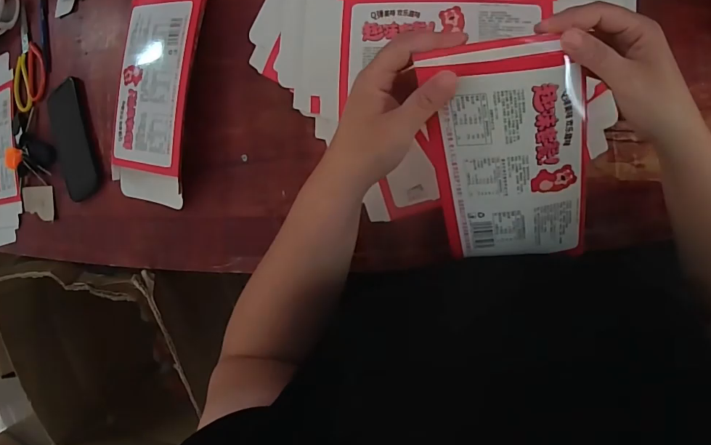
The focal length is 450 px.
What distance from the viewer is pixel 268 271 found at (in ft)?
1.188

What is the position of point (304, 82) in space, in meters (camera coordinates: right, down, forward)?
(-0.054, -0.138, 0.434)

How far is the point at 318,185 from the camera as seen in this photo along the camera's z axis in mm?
335

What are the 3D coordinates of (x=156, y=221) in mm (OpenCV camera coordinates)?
(-239, 8, 498)

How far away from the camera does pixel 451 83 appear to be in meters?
0.281

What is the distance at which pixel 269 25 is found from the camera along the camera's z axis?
434 mm

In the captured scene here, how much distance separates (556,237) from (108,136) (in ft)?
1.809

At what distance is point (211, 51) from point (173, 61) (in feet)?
0.151

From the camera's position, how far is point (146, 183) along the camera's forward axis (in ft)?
1.654

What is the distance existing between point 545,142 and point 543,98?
0.037m

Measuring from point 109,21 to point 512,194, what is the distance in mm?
559

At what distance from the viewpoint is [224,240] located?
50.0 centimetres

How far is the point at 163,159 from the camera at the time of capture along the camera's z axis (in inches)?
18.27

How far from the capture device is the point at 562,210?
34.6 cm

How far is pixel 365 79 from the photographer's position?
30.2cm

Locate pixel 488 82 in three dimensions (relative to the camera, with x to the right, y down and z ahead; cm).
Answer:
(8.9, -9.4, 28.2)
